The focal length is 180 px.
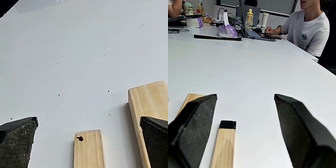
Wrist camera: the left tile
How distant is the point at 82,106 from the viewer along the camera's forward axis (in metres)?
0.209

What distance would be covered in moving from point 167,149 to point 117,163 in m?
0.084

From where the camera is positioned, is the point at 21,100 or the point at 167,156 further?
the point at 21,100

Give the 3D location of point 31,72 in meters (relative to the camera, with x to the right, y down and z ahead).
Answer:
(-0.089, -0.018, 0.301)

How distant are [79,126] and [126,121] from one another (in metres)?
0.049

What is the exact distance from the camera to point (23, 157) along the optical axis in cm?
7.9

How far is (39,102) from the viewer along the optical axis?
0.233 m

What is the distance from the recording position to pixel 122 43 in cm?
31.2

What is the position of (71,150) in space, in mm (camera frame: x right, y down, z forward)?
(-12, 63, 160)

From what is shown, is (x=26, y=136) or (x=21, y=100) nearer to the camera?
(x=26, y=136)

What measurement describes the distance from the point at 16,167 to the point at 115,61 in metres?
0.228

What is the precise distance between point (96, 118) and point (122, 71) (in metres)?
0.092

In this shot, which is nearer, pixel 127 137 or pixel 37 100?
pixel 127 137

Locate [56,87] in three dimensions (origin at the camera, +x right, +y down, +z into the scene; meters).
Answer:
(-0.039, 0.005, 0.253)

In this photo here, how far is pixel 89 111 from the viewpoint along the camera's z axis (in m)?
0.200

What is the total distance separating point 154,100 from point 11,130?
0.126 metres

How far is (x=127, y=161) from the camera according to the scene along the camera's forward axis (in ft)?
0.460

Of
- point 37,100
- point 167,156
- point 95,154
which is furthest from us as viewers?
point 37,100

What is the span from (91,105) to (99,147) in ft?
0.224

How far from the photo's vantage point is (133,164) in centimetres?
13.7

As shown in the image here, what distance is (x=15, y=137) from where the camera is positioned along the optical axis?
0.073m

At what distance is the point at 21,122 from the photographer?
8.5cm

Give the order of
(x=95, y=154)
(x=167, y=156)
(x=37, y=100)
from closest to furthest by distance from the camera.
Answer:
(x=167, y=156), (x=95, y=154), (x=37, y=100)
